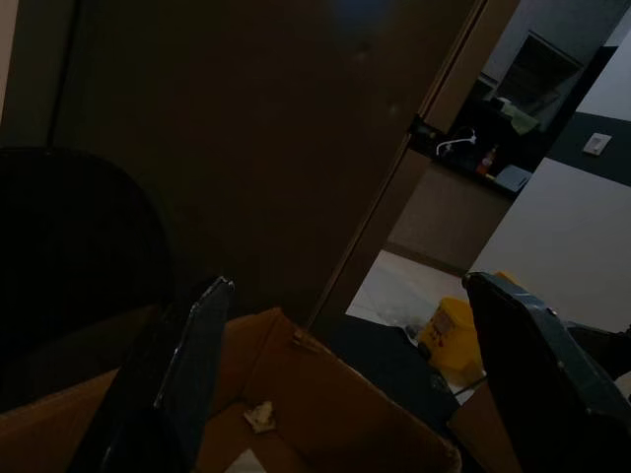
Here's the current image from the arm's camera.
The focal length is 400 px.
What's the distance to the spot at pixel (442, 120) from the camera position in cm?
63.7 centimetres
what depth is the spot at pixel (22, 83) at
Give it in cm.
45.9 centimetres
Find the distance between the spot at pixel (260, 354) and the camera. Give it in cm.
58.1 centimetres
Tell me the distance from the viewpoint to the spot at pixel (327, 110). Give it in cm.
60.3 centimetres
The spot at pixel (277, 443) is less than 30 centimetres from camera, true? Answer yes or no.
no
Now find how far the spot at pixel (256, 332) is from the spot at pixel (327, 110). Give it in cm.
33.7 centimetres
